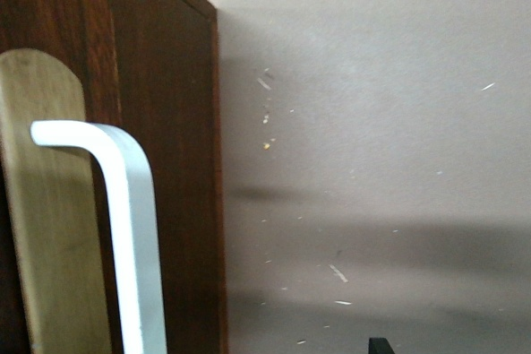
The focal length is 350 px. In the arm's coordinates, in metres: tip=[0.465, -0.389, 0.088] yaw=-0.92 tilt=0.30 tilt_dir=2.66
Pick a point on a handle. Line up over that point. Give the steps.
Handle: pixel (138, 246)
Going straight down, the gripper lands at: (310, 276)
Error right in the picture ≈ -0.028 m
Error up in the picture ≈ 0.062 m
Picture right, in the arm's axes = (cos(yaw), sin(yaw)) = (cos(-0.92), sin(-0.92)) = (0.606, -0.796)
Picture up, in the arm's axes = (-sin(yaw), cos(yaw)) = (0.796, 0.606)
Move = error right · picture right + error up · picture up = -0.028 · (0.606, -0.796) + 0.062 · (0.796, 0.606) = (0.032, 0.060) m
New position = tip + move = (0.465, -0.389) + (0.032, 0.060) = (0.497, -0.329) m
Length of the move = √(0.032² + 0.060²) = 0.068 m
Lined up before the move (within 0.02 m)? 0.068 ≥ 0.02, so no
